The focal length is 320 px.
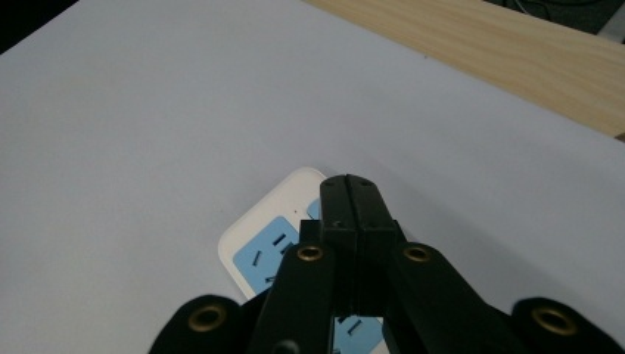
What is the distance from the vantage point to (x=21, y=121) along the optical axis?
0.309 metres

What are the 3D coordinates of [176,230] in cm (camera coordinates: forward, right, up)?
(21.2, -9.0, -3.6)

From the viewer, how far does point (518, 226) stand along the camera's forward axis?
167 mm

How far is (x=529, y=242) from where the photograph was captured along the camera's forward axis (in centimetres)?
16.2

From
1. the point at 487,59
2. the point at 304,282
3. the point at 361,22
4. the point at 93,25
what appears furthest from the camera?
the point at 93,25

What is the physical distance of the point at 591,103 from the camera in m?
0.212

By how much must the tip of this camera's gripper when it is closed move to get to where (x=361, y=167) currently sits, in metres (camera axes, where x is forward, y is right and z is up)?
(0.090, 0.023, 0.012)

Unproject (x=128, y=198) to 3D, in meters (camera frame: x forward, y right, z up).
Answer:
(0.234, -0.134, -0.016)

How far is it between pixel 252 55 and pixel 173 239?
0.164 meters

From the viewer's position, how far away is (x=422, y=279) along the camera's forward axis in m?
0.063

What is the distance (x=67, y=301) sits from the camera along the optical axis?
0.680 feet

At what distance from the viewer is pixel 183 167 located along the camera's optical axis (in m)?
0.236

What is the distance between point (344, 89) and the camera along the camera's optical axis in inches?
9.26

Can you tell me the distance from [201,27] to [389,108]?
211 mm

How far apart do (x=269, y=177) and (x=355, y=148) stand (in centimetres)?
6.1

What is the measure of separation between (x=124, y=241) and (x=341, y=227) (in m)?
0.198

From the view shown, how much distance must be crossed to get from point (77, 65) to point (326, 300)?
393mm

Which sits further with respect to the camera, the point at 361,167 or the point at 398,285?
the point at 361,167

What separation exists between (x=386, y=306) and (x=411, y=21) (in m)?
0.265

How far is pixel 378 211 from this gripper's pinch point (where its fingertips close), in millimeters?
30

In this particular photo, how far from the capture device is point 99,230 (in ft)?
0.746

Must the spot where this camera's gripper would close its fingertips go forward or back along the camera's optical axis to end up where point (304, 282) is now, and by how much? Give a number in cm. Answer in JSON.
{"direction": "back", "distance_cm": 5.0}

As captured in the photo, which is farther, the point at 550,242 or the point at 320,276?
the point at 550,242

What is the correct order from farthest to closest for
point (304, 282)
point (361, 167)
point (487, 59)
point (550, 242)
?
1. point (487, 59)
2. point (361, 167)
3. point (550, 242)
4. point (304, 282)

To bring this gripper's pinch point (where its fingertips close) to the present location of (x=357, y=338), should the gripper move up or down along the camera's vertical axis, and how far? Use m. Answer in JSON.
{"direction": "down", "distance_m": 0.061}

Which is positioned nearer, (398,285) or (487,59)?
(398,285)

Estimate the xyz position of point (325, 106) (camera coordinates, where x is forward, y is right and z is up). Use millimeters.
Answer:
(232, 9, 50)
